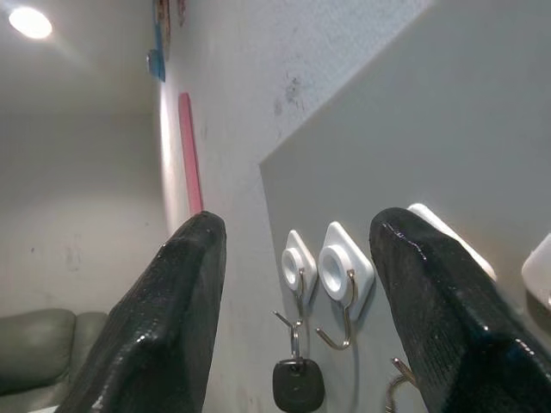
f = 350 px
I'd like to know the distance between the surface at (429, 283) and the surface at (204, 357).

Estimated: 4.7 cm.

distance from the surface at (232, 77) to the surface at (353, 88)?

Somewhere around 25.2 cm.

Camera distance of the surface at (204, 357)?

7.1 cm, roughly.

40 cm: is the surface at (339, 222) farther than that from the camera? (Y/N)

N

How far from the camera would you say the surface at (232, 77) is?

39.3 cm or so.

How much distance separates the camera from the surface at (353, 88)?

It's about 17.1 cm away.

camera to the surface at (369, 203) distance pls

The surface at (369, 203) sits about 16.3 cm away.

